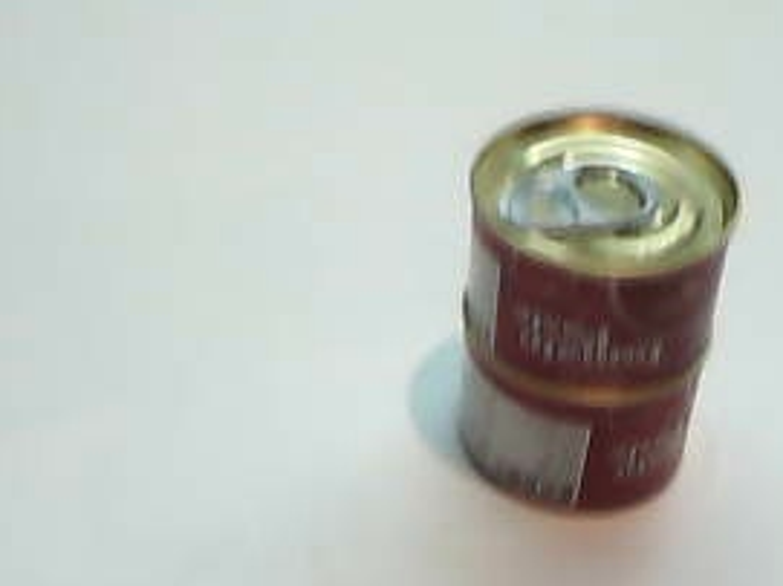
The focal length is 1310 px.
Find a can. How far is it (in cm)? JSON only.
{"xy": [605, 212], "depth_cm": 26.0}
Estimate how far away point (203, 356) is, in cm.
32.6
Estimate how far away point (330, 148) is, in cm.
40.4
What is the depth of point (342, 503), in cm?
28.8
